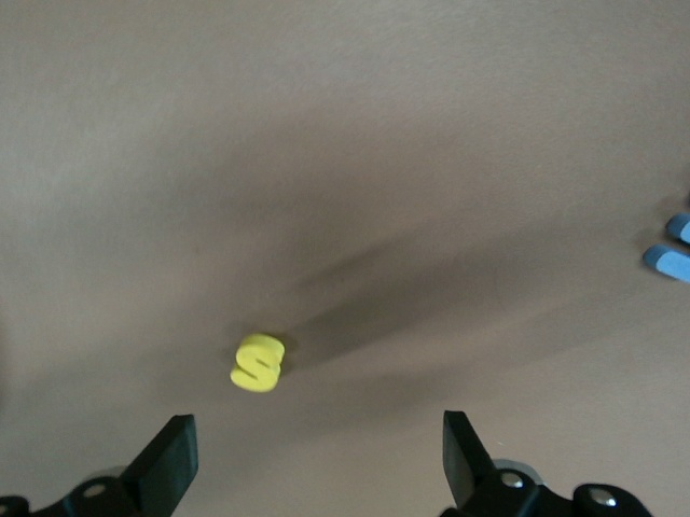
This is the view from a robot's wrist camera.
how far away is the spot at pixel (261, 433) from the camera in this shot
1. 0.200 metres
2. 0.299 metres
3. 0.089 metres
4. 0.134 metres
1
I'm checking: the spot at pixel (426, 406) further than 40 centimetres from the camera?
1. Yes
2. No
2
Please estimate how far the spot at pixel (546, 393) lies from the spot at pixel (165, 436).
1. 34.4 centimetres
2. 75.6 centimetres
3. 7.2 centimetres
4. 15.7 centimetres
4
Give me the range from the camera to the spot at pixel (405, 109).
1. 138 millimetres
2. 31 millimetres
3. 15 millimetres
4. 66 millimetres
1
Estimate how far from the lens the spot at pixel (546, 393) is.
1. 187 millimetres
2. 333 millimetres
1
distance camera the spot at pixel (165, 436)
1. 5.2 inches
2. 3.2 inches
1
